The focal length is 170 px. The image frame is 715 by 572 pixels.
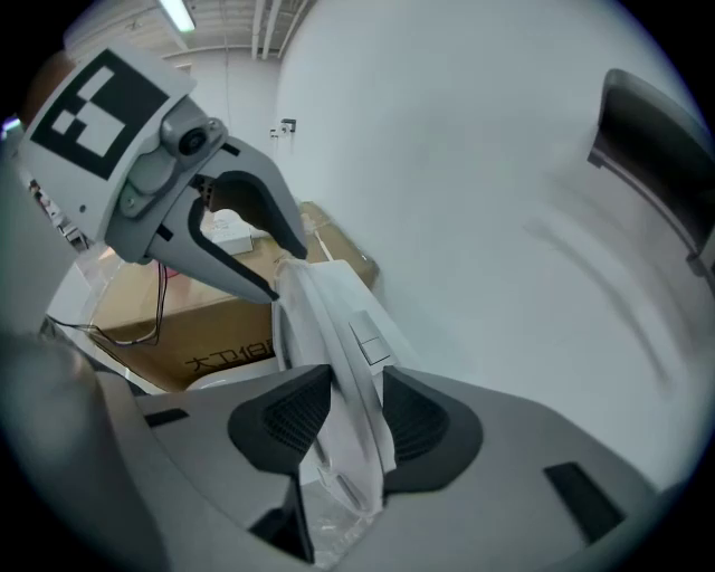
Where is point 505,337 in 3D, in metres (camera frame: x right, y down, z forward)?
(0.235, 0.085, 0.206)

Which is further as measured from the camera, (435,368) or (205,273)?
(435,368)

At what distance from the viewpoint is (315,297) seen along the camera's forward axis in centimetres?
12.6

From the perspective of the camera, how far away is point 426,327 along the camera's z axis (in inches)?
13.86

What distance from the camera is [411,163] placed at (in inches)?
11.62

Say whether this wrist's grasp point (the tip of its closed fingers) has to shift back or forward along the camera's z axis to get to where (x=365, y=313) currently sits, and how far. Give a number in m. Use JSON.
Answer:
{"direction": "forward", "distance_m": 0.131}

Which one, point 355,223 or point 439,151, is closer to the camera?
point 439,151

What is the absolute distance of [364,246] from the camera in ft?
1.663

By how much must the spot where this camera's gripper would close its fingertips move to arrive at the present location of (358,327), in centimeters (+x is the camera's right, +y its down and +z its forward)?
(1.1, 0.4, 10.6)

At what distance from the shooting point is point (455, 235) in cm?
25.8

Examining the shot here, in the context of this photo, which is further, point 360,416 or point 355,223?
point 355,223

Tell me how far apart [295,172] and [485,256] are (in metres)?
1.347

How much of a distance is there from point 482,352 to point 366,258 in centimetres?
36.5

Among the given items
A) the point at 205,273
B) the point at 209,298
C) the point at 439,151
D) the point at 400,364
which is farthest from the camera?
the point at 209,298

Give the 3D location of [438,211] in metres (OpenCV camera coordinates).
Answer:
(0.151, -0.131, 0.275)

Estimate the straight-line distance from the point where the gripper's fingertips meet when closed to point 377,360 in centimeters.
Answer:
8.7

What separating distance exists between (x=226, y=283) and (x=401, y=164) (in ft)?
1.273

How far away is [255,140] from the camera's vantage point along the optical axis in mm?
2160

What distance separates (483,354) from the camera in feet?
0.792

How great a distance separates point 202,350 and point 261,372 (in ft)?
0.597

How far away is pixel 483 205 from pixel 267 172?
0.279m

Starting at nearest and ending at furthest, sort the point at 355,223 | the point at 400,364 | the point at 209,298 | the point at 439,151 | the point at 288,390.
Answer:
the point at 288,390
the point at 400,364
the point at 439,151
the point at 209,298
the point at 355,223

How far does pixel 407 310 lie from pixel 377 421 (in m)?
0.324

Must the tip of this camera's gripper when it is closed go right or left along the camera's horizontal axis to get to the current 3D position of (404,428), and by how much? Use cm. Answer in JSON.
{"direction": "right", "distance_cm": 3.4}

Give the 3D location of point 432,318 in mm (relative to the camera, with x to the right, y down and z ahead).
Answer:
(164, 74, 333)

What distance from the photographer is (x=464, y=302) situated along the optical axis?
265mm

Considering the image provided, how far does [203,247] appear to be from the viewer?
8.9cm
